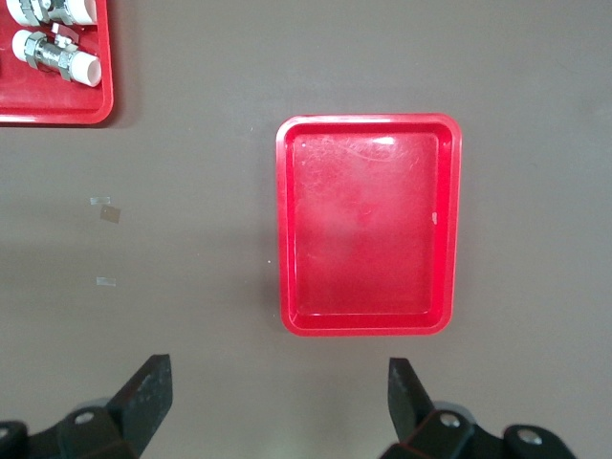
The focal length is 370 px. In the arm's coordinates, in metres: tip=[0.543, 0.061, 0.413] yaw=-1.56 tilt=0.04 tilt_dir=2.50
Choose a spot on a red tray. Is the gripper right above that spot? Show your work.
Red tray: at (368, 182)
Spot straight below the gripper: (304, 230)
Offset right in the picture ≈ 0.098 m
Offset up in the picture ≈ 0.073 m
Picture right, in the arm's axes = (cos(yaw), sin(yaw)) = (cos(-1.56), sin(-1.56)) = (0.011, -1.000)
Picture up, in the arm's axes = (-sin(yaw), cos(yaw)) = (1.000, 0.011)
Move = offset right × picture right + offset up × picture up = 0.098 × (0.011, -1.000) + 0.073 × (1.000, 0.011) = (0.074, -0.097) m
New position = tip + move = (0.543, 0.061) + (0.074, -0.097) = (0.617, -0.036) m
Distance to move = √(0.074² + (-0.097)²) = 0.122 m
Lined up (within 0.02 m)? 0.122 ≥ 0.02, so no
